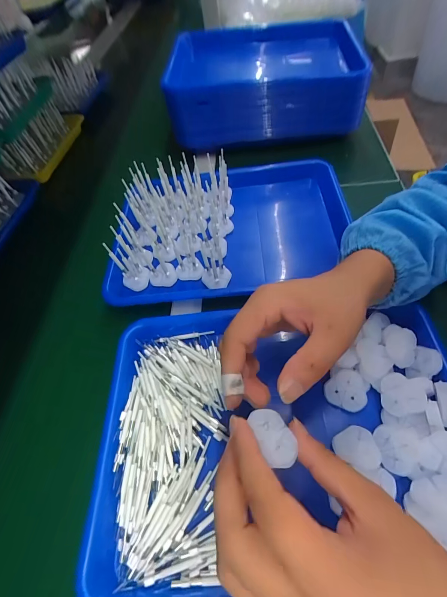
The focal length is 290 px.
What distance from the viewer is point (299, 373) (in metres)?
0.190

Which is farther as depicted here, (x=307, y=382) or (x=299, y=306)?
(x=299, y=306)

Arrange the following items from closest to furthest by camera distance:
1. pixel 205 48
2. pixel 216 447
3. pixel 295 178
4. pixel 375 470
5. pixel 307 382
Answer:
pixel 307 382 < pixel 375 470 < pixel 216 447 < pixel 295 178 < pixel 205 48

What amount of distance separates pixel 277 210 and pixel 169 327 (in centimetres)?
24.7

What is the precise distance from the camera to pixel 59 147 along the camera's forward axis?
0.621 m

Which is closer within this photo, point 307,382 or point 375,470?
point 307,382

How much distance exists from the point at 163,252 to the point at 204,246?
0.192ft

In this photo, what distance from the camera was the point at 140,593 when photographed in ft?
0.726

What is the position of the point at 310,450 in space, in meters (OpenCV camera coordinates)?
(0.056, 0.097, 0.186)

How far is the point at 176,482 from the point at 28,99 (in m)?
0.708

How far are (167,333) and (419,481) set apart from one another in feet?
0.887

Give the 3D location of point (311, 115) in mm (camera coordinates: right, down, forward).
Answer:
(150, -311, 498)

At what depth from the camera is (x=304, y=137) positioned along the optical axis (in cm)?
52.5

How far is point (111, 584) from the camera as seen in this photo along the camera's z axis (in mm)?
222

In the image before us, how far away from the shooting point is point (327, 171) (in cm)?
46.2

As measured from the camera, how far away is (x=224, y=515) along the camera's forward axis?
0.159 meters

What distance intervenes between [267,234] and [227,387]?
0.920 ft

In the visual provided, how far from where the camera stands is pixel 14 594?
507 millimetres

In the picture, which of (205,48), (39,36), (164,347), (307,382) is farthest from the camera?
(39,36)

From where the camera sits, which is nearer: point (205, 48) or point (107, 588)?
point (107, 588)

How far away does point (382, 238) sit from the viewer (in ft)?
0.884

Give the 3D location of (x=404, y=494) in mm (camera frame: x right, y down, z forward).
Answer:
(145, 157, 234)

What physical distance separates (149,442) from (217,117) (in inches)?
18.82
